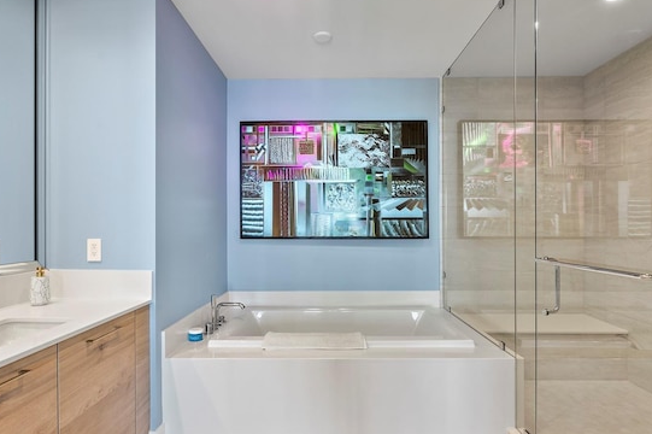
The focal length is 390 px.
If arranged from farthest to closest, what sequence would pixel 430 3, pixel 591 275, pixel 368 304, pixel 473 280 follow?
pixel 368 304 → pixel 473 280 → pixel 430 3 → pixel 591 275

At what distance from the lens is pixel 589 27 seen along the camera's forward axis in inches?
58.2

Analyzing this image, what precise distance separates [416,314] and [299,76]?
2.20 m

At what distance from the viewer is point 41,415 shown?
1.28m

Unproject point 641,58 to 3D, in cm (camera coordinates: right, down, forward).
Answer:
(101, -51, 123)

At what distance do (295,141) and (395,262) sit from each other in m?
1.35

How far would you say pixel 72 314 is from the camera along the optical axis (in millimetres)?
1677

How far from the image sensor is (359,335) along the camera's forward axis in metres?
2.33

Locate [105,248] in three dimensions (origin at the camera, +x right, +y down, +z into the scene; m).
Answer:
(-1.13, 0.16, 1.99)

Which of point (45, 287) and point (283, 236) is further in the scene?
point (283, 236)

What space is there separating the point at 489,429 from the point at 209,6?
284 centimetres

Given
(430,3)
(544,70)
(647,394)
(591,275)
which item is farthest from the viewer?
(430,3)

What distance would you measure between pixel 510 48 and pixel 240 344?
2.27 metres

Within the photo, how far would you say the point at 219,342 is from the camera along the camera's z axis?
228 cm

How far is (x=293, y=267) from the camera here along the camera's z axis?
3349 mm

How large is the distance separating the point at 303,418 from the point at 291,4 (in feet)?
7.61

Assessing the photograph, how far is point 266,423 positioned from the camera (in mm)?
2101

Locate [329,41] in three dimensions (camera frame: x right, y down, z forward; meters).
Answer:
(0.03, -1.20, 2.65)

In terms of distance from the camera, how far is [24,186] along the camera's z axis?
1956mm

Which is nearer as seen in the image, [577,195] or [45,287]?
[577,195]

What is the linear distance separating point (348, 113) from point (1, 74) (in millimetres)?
2291

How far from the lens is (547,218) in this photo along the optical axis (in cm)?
176

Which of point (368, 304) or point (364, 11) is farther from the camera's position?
point (368, 304)
